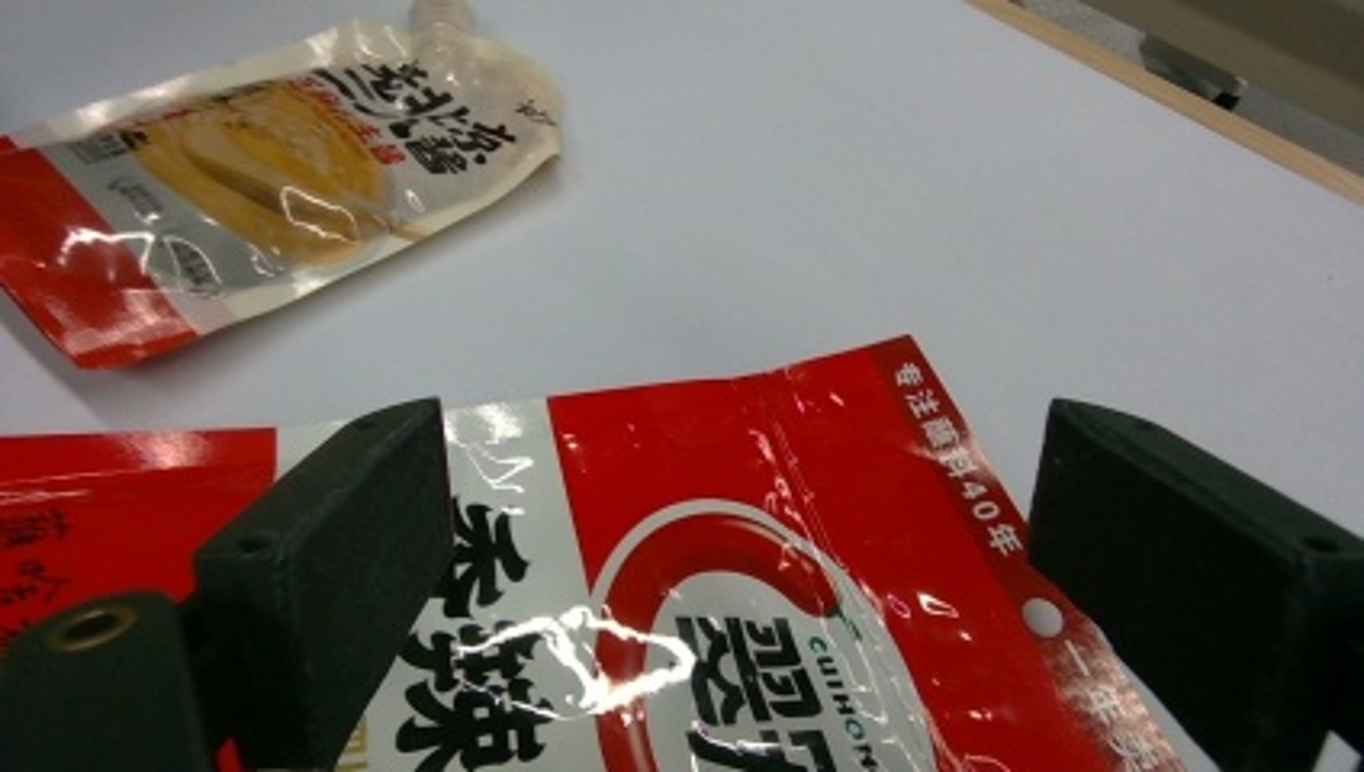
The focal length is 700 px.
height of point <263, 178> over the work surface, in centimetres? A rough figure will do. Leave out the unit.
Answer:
2
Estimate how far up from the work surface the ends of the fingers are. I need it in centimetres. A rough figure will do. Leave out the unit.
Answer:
5
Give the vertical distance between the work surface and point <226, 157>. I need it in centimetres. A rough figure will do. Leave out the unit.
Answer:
2
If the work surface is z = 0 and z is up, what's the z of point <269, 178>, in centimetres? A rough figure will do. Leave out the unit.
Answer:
2
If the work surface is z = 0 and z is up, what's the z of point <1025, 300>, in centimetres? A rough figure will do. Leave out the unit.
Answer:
0
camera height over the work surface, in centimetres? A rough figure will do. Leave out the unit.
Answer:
14
